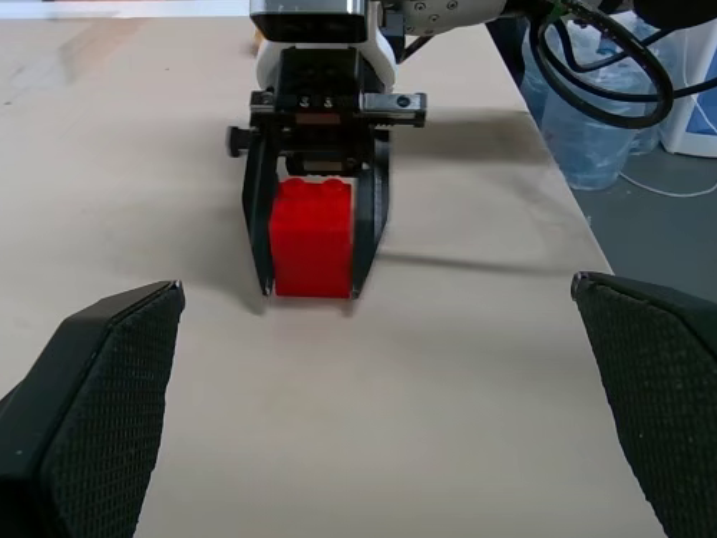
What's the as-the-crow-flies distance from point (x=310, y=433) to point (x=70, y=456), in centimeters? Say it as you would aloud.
Thirteen centimetres
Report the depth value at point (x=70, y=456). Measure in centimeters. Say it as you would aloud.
Six centimetres
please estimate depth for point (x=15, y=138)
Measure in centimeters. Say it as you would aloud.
Thirty-seven centimetres
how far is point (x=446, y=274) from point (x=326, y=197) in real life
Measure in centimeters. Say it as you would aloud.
Seven centimetres
